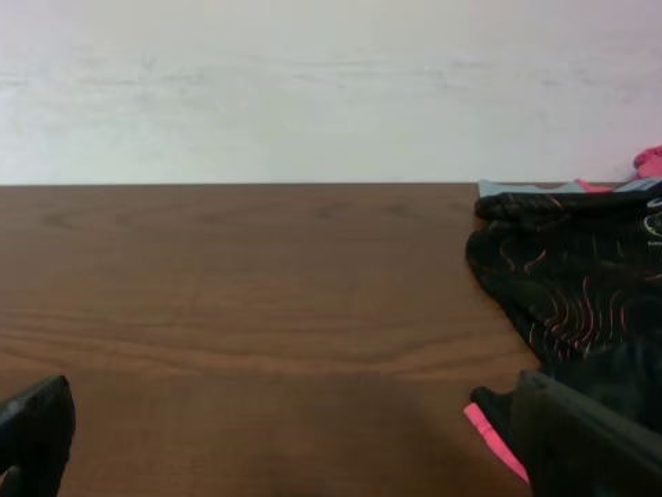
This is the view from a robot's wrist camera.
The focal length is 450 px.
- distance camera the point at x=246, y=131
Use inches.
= 22.5
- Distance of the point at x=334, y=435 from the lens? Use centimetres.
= 27.9
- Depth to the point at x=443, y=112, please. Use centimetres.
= 56.5
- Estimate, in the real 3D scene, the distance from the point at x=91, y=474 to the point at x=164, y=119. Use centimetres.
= 44.1
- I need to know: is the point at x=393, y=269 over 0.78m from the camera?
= no
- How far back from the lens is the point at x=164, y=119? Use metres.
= 0.562
